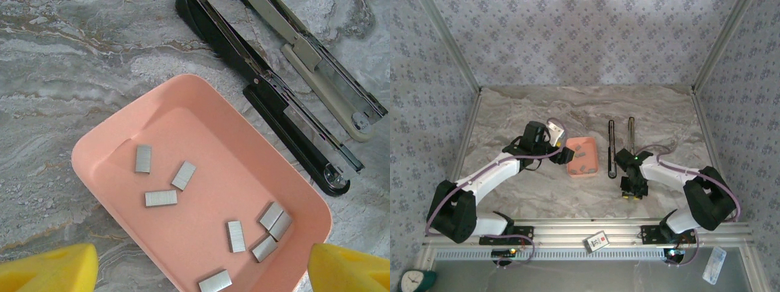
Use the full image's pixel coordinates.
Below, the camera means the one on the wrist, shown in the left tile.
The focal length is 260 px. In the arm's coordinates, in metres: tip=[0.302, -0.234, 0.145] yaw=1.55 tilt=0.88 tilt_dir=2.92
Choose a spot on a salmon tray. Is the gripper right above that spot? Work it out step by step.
Salmon tray: pixel (203, 133)
Going straight down, the gripper lands at: (165, 266)
Offset right in the picture ~ 0.029 m
Offset up in the picture ~ 0.122 m
Picture right, in the arm's axes = (cos(yaw), sin(yaw)) = (cos(1.55), sin(1.55)) = (0.021, 1.000)
Picture up, in the arm's axes = (-sin(yaw), cos(yaw)) = (-1.000, 0.021)
Move = offset right * picture right + offset up * picture up = 0.029 * (0.021, 1.000) + 0.122 * (-1.000, 0.021) = (-0.121, 0.032) m
New position = tip + move = (0.302, -0.234) + (-0.121, 0.032) = (0.181, -0.202) m
Length of the move = sqrt((-0.121)**2 + 0.032**2) = 0.125 m
Lined up (within 0.02 m)? 0.125 >= 0.02, so no
